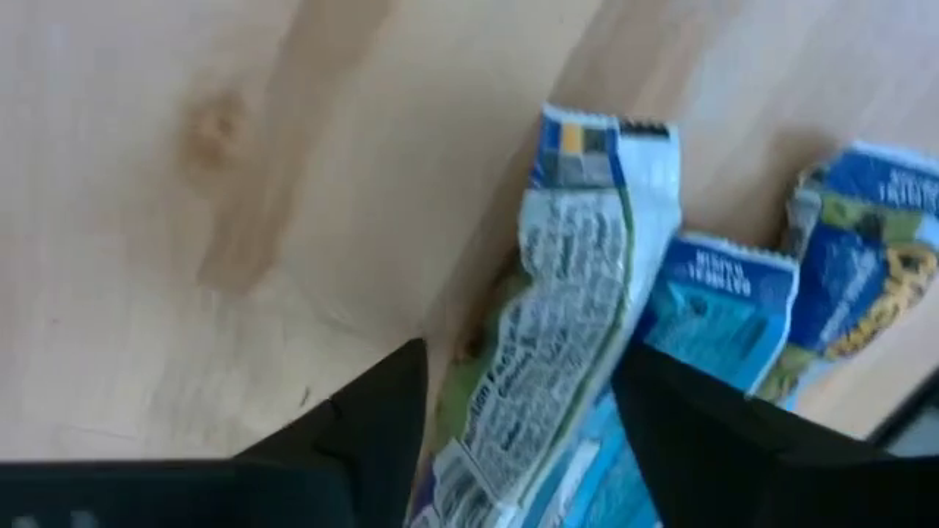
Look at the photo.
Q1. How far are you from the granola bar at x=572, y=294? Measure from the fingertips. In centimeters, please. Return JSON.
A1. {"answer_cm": 2.7}

